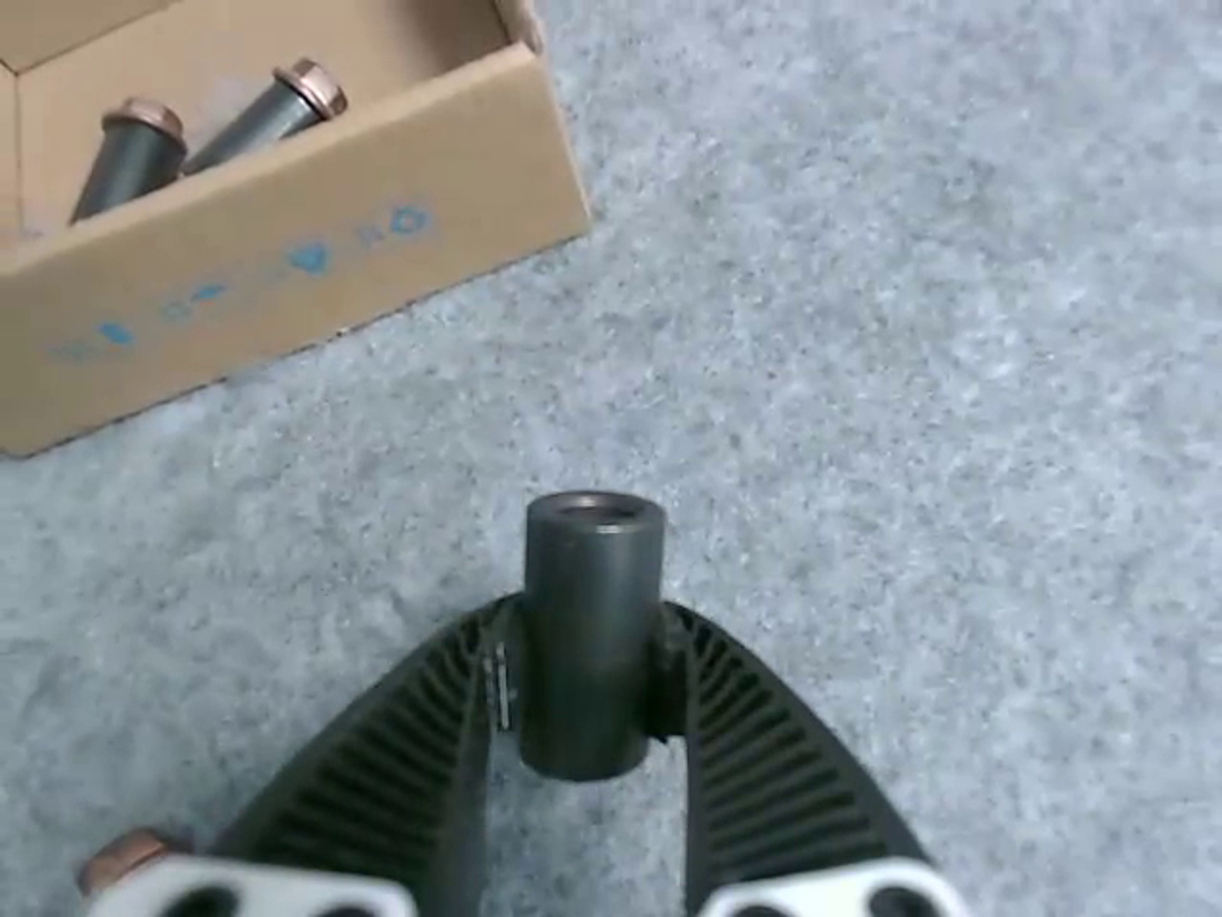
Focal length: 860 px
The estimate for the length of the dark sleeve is 0.040 m.
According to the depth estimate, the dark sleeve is 0.115 m from the camera.
